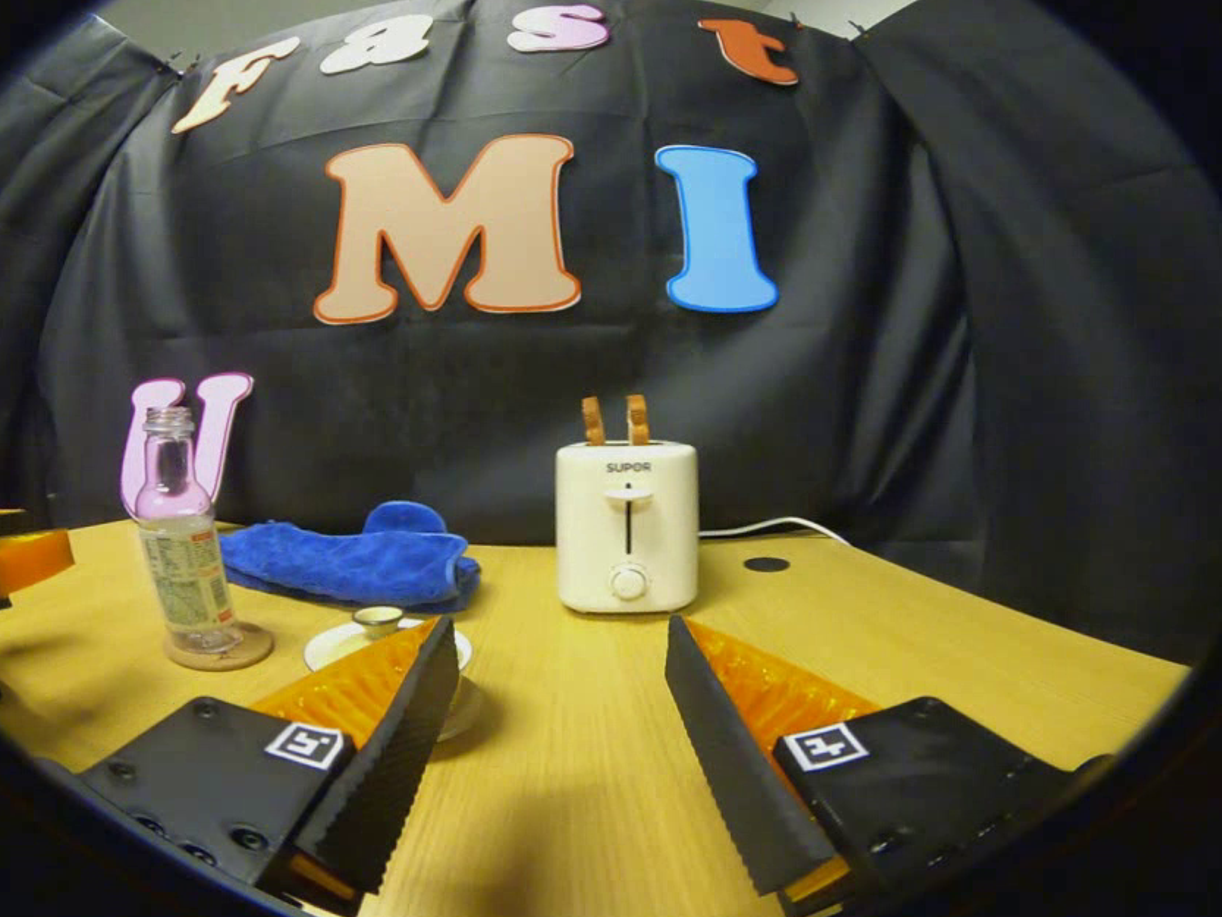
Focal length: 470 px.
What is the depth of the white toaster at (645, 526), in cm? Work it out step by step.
Actual size ≈ 13.0 cm
Edge pixels: (556, 526), (697, 526)
Size in the image = 697 - 556 = 141 px
Distance = focal length · actual size / size in the image = 470 · 13.0 / 141 = 43.3 cm
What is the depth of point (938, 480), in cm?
59.3
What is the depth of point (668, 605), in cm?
40.9
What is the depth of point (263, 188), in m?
0.608
